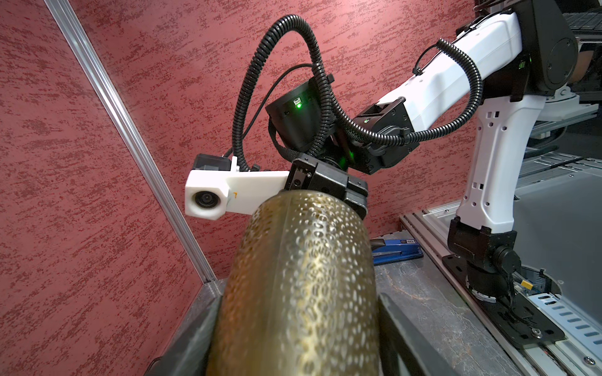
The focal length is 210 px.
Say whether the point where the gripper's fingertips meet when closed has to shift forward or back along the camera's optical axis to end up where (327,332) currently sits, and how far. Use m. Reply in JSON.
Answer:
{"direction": "back", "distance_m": 0.033}

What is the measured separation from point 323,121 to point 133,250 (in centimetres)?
62.4

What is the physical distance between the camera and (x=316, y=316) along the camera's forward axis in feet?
0.210

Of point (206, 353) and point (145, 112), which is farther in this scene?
point (145, 112)

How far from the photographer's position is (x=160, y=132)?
0.654 m

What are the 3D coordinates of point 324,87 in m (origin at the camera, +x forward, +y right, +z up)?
(0.206, 0.025, 0.090)

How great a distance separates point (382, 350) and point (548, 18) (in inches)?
15.23

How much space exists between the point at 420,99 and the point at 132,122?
0.765m

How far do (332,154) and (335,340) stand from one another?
0.666 feet

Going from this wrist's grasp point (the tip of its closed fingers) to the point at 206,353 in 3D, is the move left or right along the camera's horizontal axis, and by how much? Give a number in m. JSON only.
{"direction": "left", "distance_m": 0.029}

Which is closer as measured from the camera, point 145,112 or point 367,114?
point 367,114

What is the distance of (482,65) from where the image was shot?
0.263 m

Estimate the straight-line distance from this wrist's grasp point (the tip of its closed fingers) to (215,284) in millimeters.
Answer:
740

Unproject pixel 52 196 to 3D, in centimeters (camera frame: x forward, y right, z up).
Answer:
(43.1, -50.4, -2.0)

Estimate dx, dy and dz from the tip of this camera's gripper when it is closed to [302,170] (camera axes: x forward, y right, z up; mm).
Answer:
(71, 2, 62)

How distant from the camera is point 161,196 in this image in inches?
27.34

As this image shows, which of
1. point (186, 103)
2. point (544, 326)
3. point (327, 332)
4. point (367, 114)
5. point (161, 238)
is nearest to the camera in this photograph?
point (327, 332)

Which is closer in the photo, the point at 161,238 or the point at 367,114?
the point at 367,114

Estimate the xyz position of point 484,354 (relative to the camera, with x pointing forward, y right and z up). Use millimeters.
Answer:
(331, 292, -247)

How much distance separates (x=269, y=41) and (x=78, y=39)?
2.418 ft

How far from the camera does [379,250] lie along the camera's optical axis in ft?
1.828

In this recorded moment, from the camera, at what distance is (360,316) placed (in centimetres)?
7.0

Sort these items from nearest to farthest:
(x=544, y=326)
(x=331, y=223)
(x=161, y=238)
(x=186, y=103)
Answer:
(x=331, y=223) < (x=544, y=326) < (x=186, y=103) < (x=161, y=238)

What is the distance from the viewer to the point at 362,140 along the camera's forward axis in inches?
8.96

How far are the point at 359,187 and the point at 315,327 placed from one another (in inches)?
4.48

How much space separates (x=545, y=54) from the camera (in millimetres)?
253

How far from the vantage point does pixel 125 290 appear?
20.35 inches
